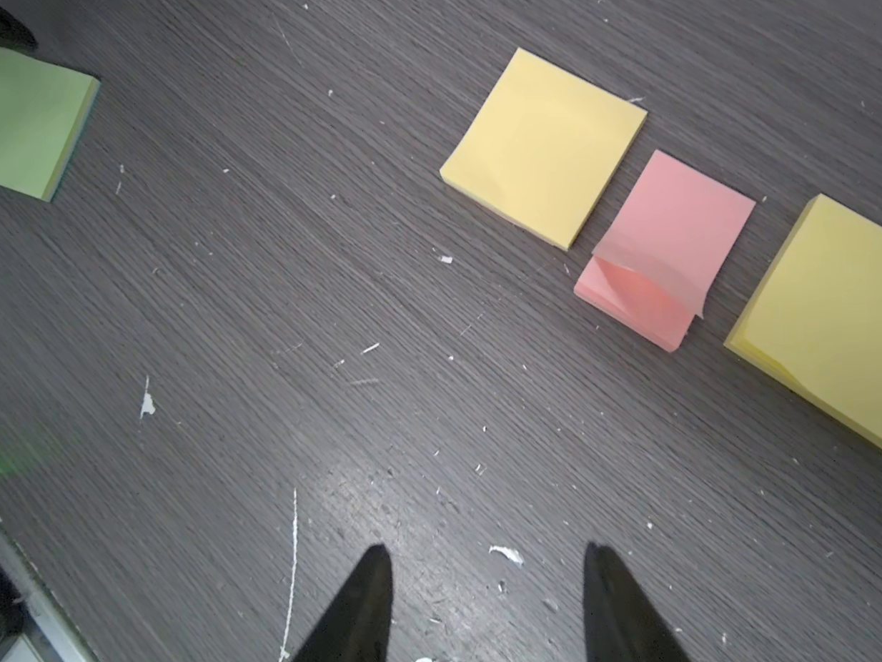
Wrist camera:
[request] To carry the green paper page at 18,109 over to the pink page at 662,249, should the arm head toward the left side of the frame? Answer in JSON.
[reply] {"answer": "no"}
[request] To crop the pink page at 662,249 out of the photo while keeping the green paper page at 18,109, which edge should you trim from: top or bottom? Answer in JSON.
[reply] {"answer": "bottom"}
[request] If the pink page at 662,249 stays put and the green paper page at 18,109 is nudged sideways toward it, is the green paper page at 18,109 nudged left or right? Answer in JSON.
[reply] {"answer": "right"}
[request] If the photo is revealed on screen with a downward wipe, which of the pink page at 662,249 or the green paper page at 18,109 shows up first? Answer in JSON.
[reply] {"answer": "the green paper page"}
